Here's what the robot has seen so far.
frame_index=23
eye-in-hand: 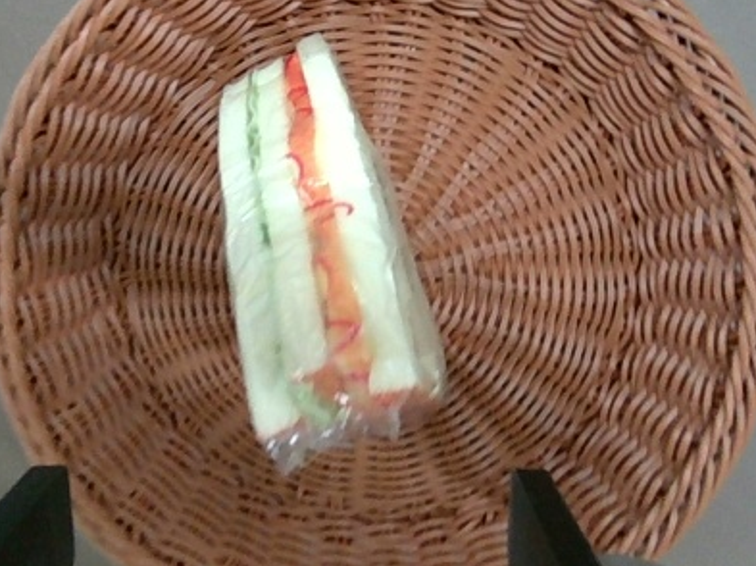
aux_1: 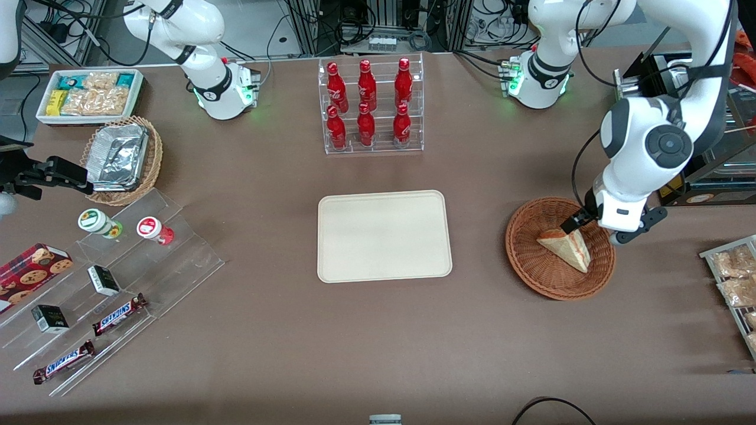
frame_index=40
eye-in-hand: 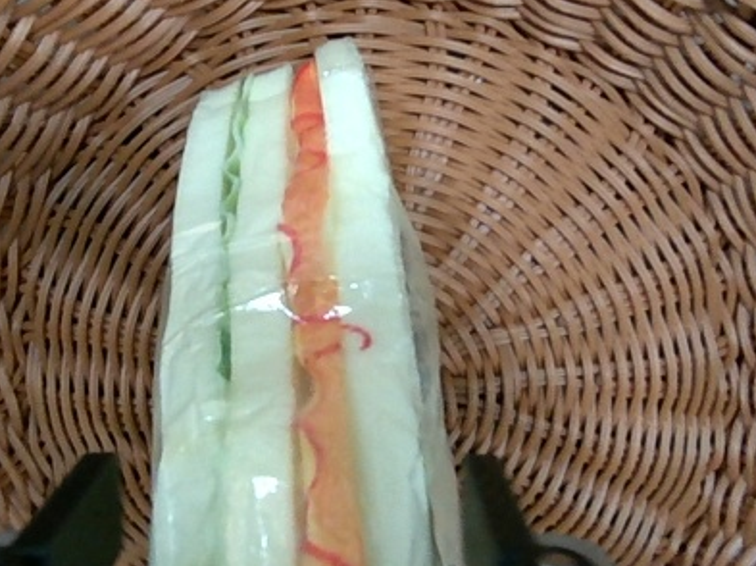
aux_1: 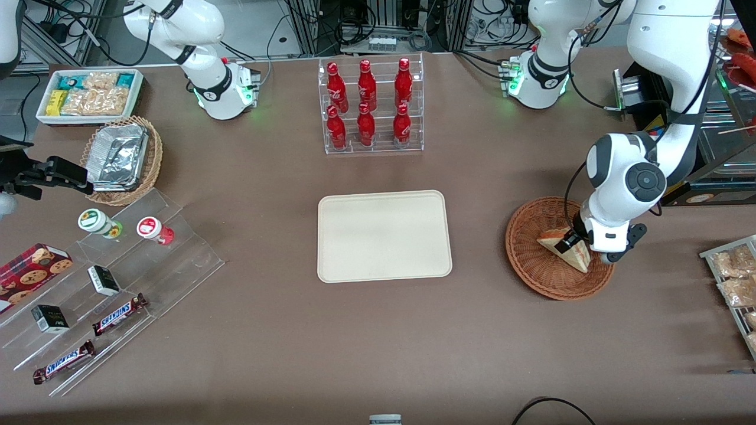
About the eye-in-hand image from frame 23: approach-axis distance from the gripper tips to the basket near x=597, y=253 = 14 cm
